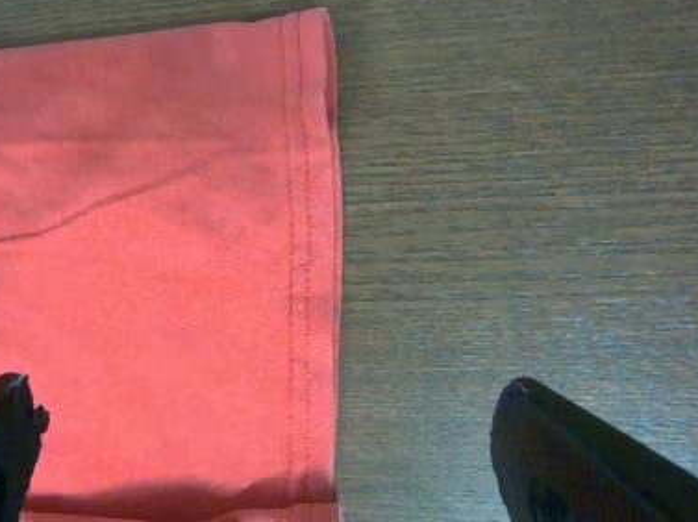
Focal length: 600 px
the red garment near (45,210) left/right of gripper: Left.
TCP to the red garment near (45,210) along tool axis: 126 mm.
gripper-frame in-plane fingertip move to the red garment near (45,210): 82 mm to the left, 29 mm down.
